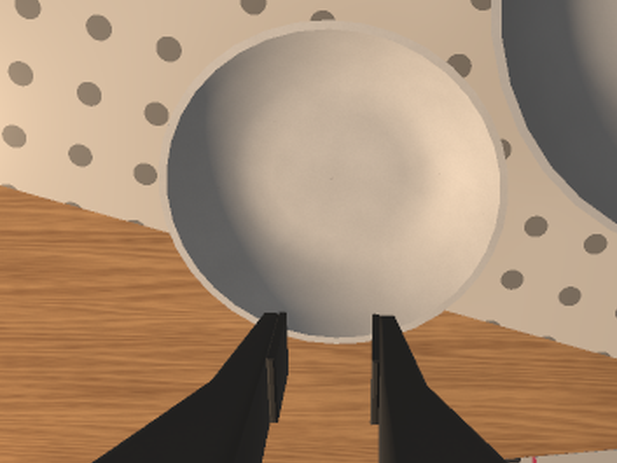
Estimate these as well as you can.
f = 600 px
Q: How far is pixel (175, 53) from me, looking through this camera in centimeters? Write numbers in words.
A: Twenty-three centimetres
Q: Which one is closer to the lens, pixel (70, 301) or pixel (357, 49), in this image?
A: Pixel (357, 49)
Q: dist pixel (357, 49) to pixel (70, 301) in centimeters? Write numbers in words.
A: Eighteen centimetres
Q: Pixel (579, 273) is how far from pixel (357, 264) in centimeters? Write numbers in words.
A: Ten centimetres
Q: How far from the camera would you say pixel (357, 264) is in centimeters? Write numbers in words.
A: Twenty-six centimetres
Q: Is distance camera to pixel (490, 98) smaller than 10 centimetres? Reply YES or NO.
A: NO
